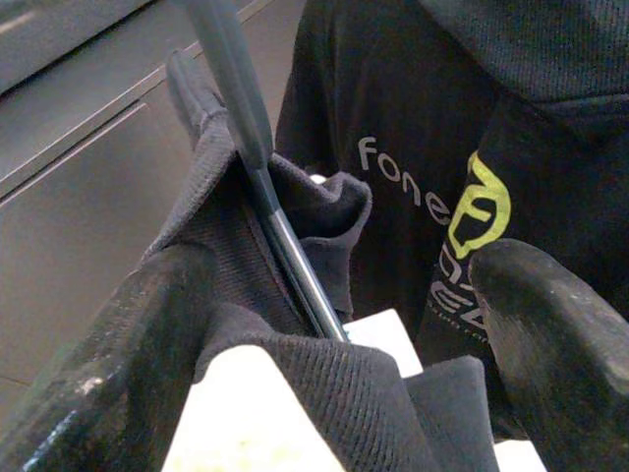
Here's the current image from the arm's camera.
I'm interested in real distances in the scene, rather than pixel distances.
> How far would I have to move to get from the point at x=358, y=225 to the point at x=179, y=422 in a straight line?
8.5 centimeters
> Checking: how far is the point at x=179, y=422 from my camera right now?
7.4 centimeters
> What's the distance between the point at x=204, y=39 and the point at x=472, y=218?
21.2 centimeters
